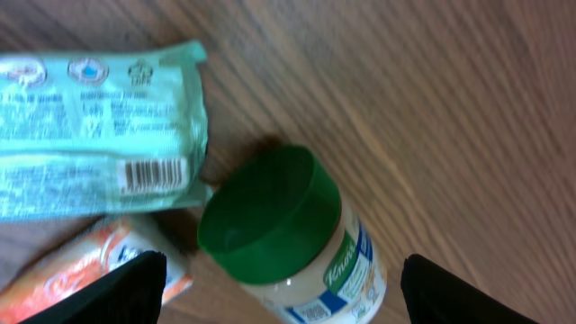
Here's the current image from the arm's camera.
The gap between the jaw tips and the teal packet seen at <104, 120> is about 9 cm.
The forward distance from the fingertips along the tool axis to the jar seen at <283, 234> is 2 cm.
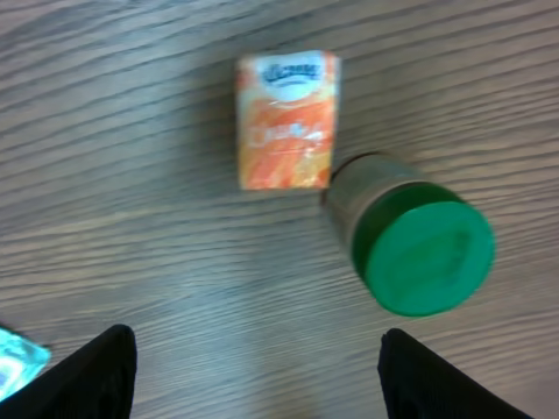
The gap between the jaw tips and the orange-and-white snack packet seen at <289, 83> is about 14 cm.
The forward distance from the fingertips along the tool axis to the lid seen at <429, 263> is 8 cm.
